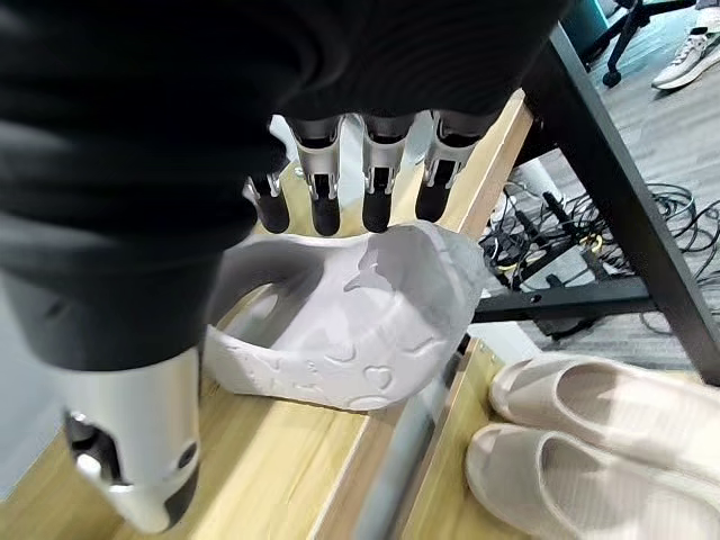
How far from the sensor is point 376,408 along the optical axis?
6.12 inches

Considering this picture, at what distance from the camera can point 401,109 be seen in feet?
0.255

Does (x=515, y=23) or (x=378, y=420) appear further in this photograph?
(x=378, y=420)

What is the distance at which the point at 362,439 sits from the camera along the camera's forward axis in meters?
0.155

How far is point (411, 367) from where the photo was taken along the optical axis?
0.457 ft

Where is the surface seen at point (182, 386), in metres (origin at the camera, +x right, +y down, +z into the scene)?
(-0.030, 0.018, 0.066)

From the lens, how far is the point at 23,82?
0.038 m

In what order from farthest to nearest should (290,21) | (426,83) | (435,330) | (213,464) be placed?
(213,464)
(435,330)
(426,83)
(290,21)

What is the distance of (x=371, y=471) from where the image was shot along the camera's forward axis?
0.519 ft

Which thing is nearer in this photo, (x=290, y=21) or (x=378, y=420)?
(x=290, y=21)

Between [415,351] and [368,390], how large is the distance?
2.9 centimetres

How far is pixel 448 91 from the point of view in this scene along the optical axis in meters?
0.074

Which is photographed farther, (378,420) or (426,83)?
(378,420)

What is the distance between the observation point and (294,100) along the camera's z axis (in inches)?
2.84

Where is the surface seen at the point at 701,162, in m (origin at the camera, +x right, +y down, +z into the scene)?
(1.041, -0.362, 1.019)

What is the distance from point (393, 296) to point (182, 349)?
0.313 feet

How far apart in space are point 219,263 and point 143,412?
0.029 meters

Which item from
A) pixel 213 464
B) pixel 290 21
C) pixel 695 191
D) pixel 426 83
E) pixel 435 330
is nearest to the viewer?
pixel 290 21

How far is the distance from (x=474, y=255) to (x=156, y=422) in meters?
0.126

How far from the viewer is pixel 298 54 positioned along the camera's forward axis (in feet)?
0.172

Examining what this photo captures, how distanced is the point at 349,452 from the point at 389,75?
141mm

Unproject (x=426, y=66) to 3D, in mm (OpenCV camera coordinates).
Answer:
(16, -41, 66)

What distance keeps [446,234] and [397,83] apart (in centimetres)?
8.4
